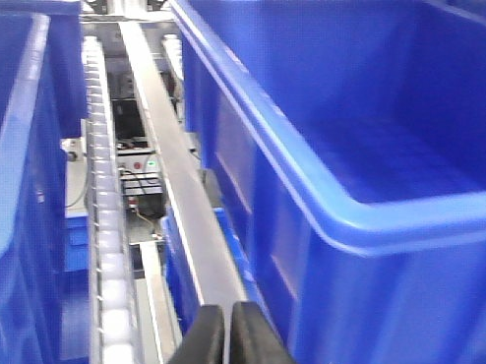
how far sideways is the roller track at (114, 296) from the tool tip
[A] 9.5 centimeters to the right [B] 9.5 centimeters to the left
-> [B] 9.5 centimeters to the left
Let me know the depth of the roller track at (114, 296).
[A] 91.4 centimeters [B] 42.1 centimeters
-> [B] 42.1 centimeters
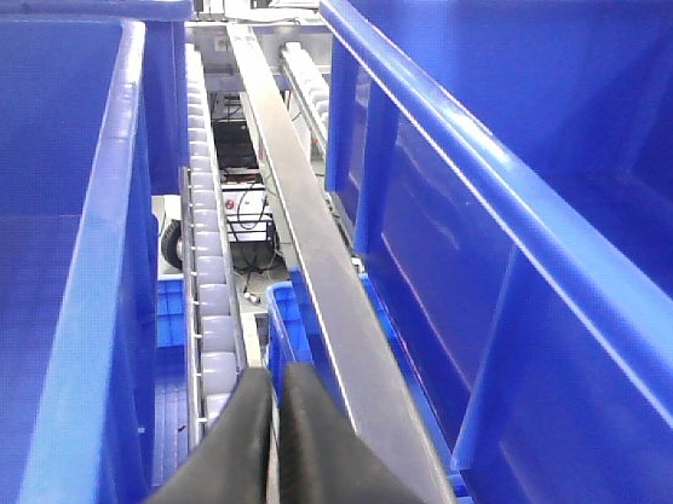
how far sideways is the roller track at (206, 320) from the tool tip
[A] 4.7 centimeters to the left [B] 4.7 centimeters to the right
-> [A] 4.7 centimeters to the left
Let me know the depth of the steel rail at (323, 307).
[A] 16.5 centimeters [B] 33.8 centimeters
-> [B] 33.8 centimeters
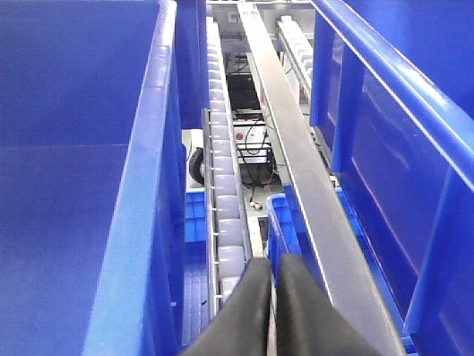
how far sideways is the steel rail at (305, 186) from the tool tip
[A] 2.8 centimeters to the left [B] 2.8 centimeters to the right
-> [B] 2.8 centimeters to the right
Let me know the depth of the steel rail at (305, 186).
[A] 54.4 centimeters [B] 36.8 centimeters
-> [B] 36.8 centimeters
